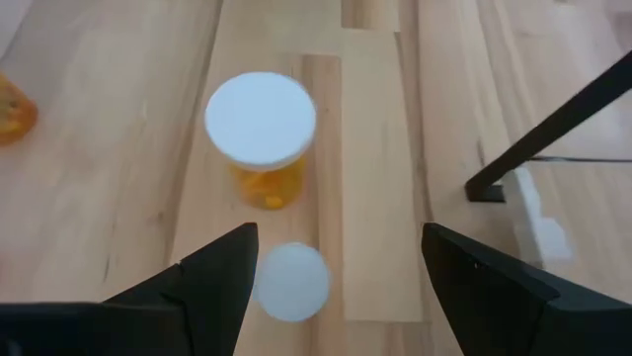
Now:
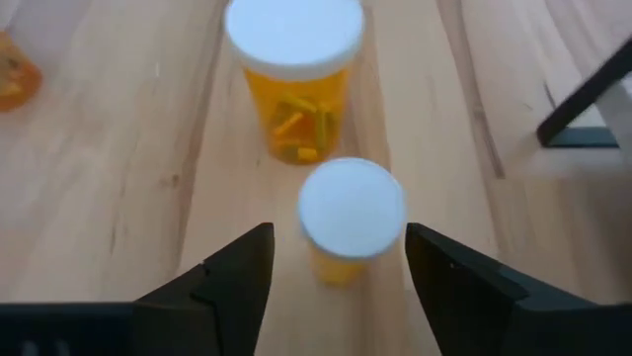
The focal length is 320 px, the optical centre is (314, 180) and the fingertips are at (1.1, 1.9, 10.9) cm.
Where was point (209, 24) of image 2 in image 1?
[194, 66]
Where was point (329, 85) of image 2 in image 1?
[288, 167]
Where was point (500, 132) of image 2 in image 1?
[435, 184]
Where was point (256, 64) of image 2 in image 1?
[229, 158]
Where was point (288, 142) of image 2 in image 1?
[257, 191]
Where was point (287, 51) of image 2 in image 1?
[254, 150]
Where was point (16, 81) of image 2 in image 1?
[14, 119]
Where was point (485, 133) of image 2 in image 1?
[423, 185]
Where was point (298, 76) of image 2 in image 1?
[263, 167]
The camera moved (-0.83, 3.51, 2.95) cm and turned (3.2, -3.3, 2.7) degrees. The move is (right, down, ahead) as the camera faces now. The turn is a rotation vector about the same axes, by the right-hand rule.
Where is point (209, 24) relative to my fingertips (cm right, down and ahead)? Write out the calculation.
Match in image 1: (194, 66)
Lens distortion: small
Without the rotation = (194, 66) rotated by (-3.2, 3.3, -2.7) degrees = (212, 93)
Parallax in y = 93 - 24 = 69 px
Pixels from centre = 93 - 180 = -87 px
Depth = (focal length × move down - pixels from centre × move ahead) / parallax = (320 × 3.51 - (-87) × 2.95) / 69 = (1123.2 - (-256.65)) / 69 = 1379.85 / 69 = 20.0 cm
Right of the camera = (x - centre x) × depth / focal length = (209 - 314) × 20.0 / 320 = -6.6 cm
Down from the camera = (y - centre y) × depth / focal length = (24 - 180) × 20.0 / 320 = -9.8 cm
Offset = (right, down, depth) - fingertips = (-6.6, -9.8, 20.0) - (1.1, 1.9, 10.9) = (-7.7, -11.7, 9.1) cm
Between the fingers? no
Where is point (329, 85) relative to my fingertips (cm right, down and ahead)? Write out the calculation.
Match in image 1: (288, 167)
Lens distortion: small
Without the rotation = (288, 167) rotated by (-3.2, 3.3, -2.7) degrees = (306, 186)
Parallax in y = 186 - 85 = 101 px
Pixels from centre = 186 - 180 = 6 px
Depth = (focal length × move down - pixels from centre × move ahead) / parallax = (320 × 3.51 - 6 × 2.95) / 101 = (1123.2 - 17.7) / 101 = 1105.5 / 101 = 10.9 cm
Right of the camera = (x - centre x) × depth / focal length = (329 - 314) × 10.9 / 320 = 0.5 cm
Down from the camera = (y - centre y) × depth / focal length = (85 - 180) × 10.9 / 320 = -3.2 cm
Offset = (right, down, depth) - fingertips = (0.5, -3.2, 10.9) - (1.1, 1.9, 10.9) = (-0.6, -5.1, 0.0) cm
Between the fingers? no
